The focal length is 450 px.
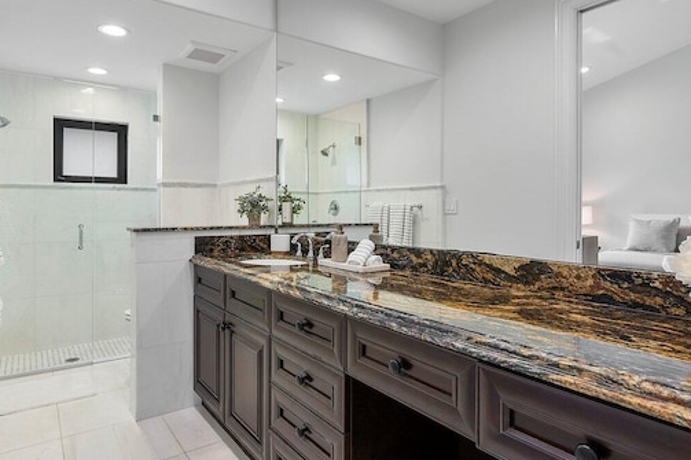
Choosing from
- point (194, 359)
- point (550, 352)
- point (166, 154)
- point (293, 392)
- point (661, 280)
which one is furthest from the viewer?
point (166, 154)

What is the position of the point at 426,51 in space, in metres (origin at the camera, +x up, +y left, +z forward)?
(0.68, -0.30, 1.73)

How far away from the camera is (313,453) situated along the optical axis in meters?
1.43

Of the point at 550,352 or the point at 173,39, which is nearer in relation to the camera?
the point at 550,352

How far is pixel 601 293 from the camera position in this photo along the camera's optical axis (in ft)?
4.14

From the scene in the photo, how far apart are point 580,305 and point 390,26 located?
1377 millimetres

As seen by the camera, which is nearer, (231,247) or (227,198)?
(231,247)

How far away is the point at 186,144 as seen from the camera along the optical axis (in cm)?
313

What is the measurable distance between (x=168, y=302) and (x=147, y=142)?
1.66 m

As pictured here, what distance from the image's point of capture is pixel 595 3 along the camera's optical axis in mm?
1169

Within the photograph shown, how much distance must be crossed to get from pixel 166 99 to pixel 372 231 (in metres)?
1.92

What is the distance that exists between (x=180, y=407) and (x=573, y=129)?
2258 mm

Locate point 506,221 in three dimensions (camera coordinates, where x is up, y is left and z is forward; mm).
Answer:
(27, -494, 1442)

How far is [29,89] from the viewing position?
303cm

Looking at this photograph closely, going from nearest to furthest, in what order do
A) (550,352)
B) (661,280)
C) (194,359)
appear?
1. (550,352)
2. (661,280)
3. (194,359)

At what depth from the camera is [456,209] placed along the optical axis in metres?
1.60

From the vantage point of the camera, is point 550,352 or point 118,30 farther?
point 118,30

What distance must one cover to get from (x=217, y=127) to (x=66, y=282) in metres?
1.61

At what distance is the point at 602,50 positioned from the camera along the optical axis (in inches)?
44.7

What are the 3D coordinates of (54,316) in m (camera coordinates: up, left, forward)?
(-0.64, 2.14, 3.16)

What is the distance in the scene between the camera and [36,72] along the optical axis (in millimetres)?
2993

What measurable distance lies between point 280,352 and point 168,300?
3.39 ft

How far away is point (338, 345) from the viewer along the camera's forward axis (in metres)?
1.30
